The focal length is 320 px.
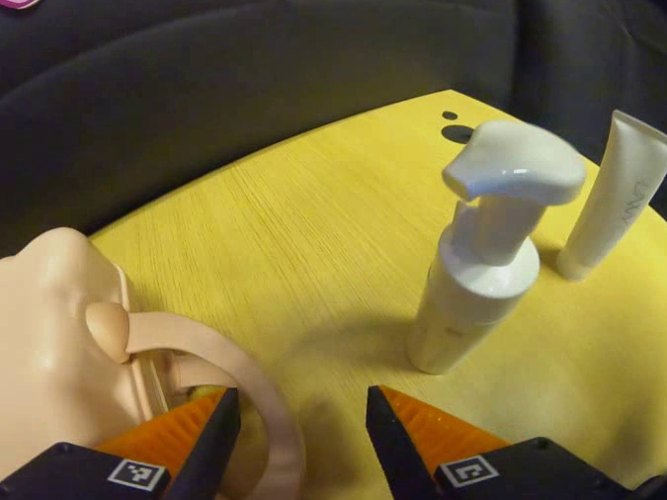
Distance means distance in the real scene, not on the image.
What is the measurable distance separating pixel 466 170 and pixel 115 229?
42.1 centimetres

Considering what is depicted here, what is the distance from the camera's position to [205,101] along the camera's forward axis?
29.5cm

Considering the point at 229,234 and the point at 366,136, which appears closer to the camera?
the point at 229,234

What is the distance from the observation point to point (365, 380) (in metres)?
0.217

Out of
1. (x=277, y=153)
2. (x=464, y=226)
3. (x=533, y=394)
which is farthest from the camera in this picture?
(x=277, y=153)

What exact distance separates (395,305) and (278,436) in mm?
161

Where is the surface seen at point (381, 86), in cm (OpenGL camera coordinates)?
(8.0, 28.5, -43.1)

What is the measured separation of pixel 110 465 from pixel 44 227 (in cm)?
38.7

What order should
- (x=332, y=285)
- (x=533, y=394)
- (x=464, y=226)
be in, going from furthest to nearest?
(x=332, y=285)
(x=533, y=394)
(x=464, y=226)

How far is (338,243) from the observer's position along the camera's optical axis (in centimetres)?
31.4

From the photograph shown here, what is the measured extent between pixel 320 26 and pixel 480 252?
346mm

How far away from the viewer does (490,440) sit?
0.081 meters

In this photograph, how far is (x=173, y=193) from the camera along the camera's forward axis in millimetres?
379

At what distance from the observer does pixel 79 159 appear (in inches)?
9.73

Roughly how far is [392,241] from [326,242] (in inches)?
2.57

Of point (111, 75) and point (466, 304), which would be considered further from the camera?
point (111, 75)

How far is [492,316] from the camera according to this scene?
0.128 metres

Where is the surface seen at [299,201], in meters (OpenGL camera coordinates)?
(-0.038, 0.063, -0.360)

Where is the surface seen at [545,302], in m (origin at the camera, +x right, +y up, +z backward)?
(0.200, -0.054, -0.247)

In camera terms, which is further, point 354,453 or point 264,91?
point 264,91

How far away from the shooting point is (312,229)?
0.328 meters

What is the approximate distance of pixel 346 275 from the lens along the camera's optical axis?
28.7cm

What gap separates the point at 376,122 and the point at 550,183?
16.68 inches
